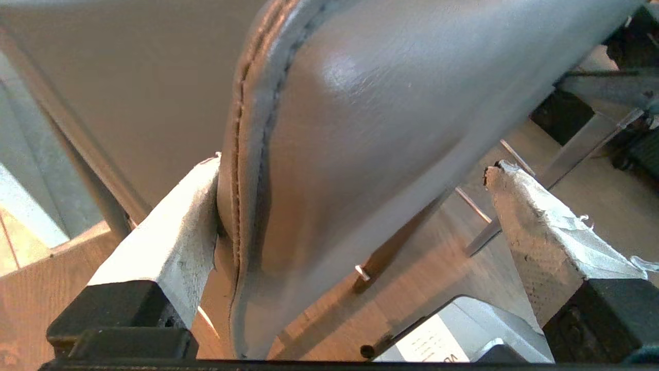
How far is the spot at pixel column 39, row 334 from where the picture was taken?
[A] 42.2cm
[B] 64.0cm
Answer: [B] 64.0cm
